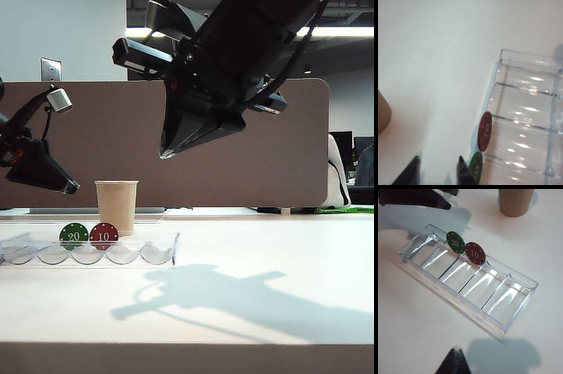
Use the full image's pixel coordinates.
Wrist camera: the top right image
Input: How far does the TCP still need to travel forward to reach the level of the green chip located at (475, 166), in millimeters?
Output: About 36 mm.
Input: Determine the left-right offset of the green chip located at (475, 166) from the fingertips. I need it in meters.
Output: Approximately 0.026 m right.
